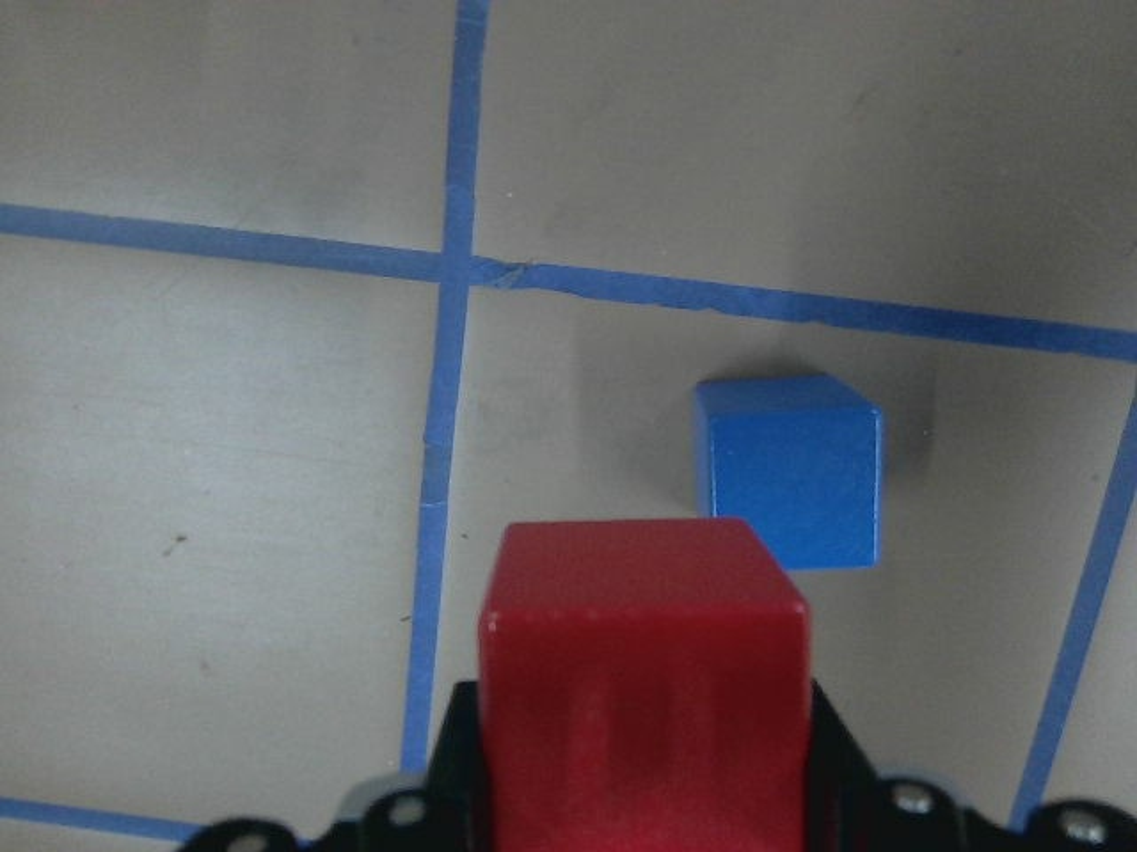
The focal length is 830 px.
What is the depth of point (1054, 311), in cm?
27.3
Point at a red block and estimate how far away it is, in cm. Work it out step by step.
Position in the image: (645, 643)
Edges: (482, 685), (809, 685)
Span in pixels = 809 - 482 = 327 px
Physical span ≈ 4.9 cm
Distance from the camera = focal length * physical span / span in pixels = 830 * 4.9 / 327 = 12.4 cm
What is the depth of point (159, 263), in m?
0.282
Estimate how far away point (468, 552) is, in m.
0.302
